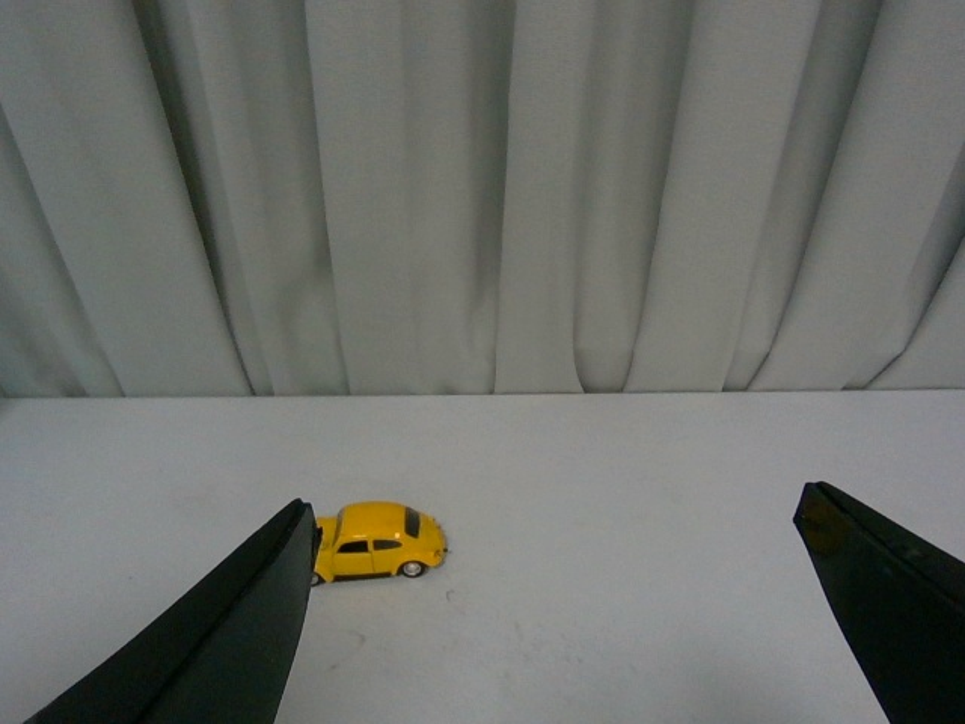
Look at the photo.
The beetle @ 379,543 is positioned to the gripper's left.
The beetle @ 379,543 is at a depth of 40 cm.
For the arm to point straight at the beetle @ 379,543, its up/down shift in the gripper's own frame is 23 cm down.
